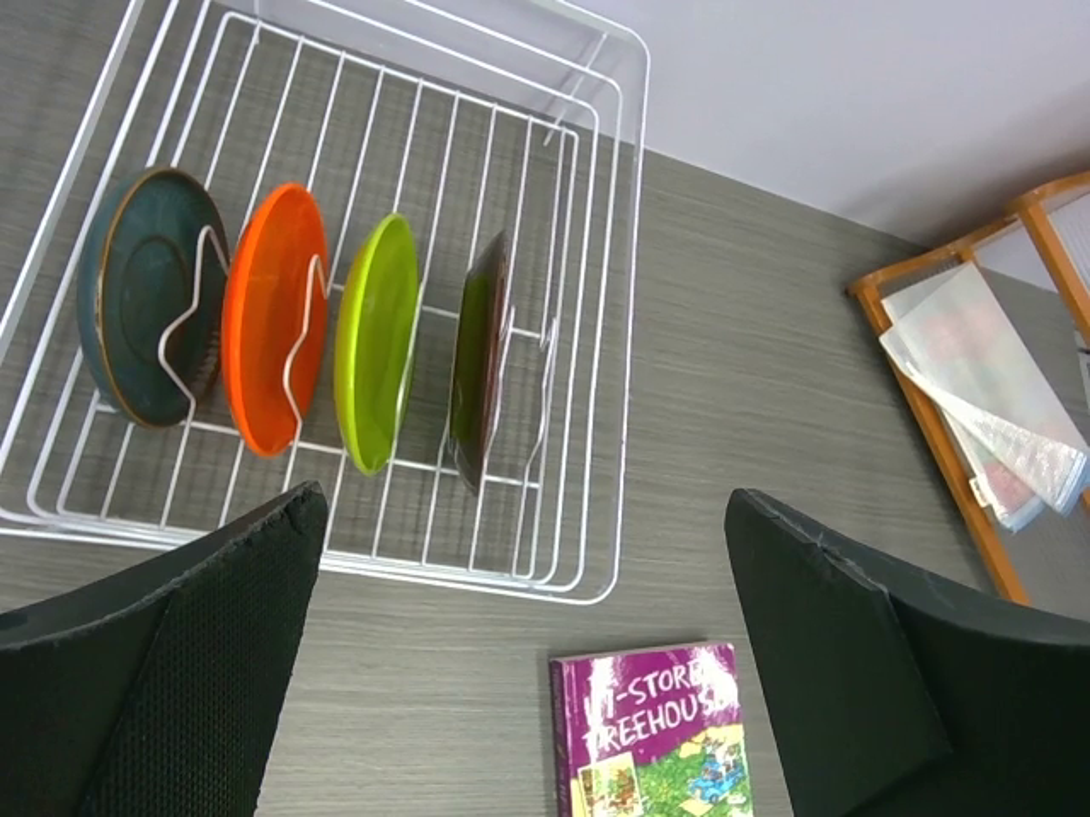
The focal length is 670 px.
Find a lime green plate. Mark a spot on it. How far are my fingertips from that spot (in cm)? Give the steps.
Where the fingertips would meet: at (531, 494), depth ~ 14.9 cm
Lime green plate: at (387, 339), depth ~ 40.0 cm
Ahead = object depth - fingertip depth = 40.0 - 14.9 = 25.1 cm
Right of the fingertips ~ -9.2 cm
Down from the fingertips ~ -6.2 cm
Total distance = sqrt(ahead**2 + right**2 + down**2) = sqrt(25.1**2 + (-9.2)**2 + (-6.2)**2) = 27.4 cm
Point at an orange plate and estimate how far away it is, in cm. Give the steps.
Location: (285, 237)
Edge pixels: (267, 455), (281, 187)
Apparent size = sqrt((281 - 267)**2 + (455 - 187)**2) = 268 px
Physical size ~ 14.0 cm
Distance from the camera = focal length * physical size / apparent size = 670 * 14.0 / 268 = 35.0 cm
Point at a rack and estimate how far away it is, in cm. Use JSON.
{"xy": [266, 94], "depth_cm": 48.1}
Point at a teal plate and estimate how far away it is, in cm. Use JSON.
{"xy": [138, 259], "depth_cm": 33.9}
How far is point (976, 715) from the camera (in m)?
0.066
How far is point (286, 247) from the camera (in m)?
0.373
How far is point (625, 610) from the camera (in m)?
0.481
